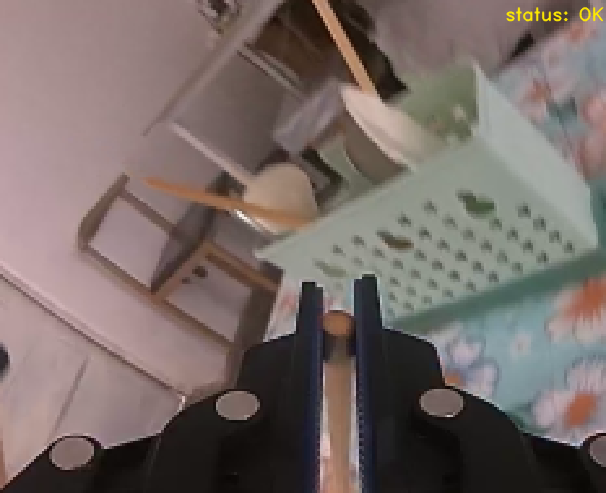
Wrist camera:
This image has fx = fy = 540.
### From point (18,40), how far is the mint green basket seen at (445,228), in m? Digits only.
2.31

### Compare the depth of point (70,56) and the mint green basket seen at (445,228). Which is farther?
point (70,56)

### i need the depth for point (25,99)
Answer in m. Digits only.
1.92

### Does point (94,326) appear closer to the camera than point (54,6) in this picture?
Yes.

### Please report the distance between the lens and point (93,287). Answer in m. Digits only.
1.85

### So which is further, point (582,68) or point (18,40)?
point (18,40)

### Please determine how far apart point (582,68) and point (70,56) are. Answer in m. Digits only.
2.25

